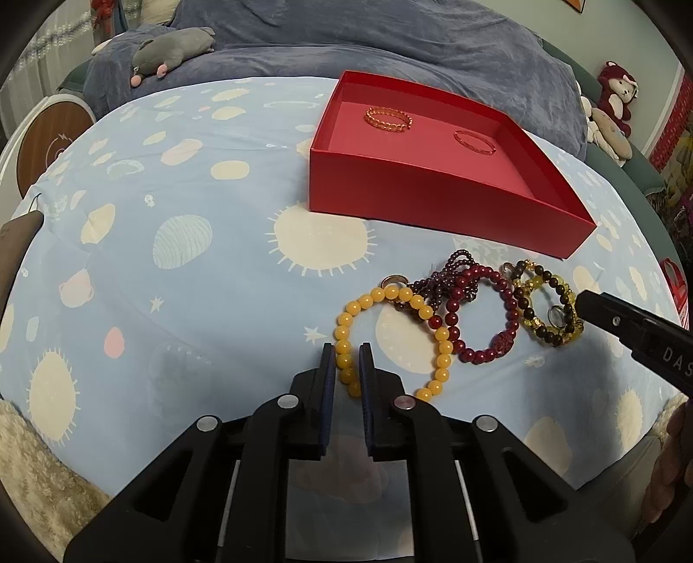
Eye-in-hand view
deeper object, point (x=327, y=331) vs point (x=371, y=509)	point (x=327, y=331)
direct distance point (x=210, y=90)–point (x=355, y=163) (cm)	40.8
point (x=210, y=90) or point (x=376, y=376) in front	point (x=376, y=376)
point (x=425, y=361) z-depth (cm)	13.0
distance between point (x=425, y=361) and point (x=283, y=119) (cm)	28.4
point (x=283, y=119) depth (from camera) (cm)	25.8
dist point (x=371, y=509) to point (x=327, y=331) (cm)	9.2
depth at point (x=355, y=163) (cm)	14.2
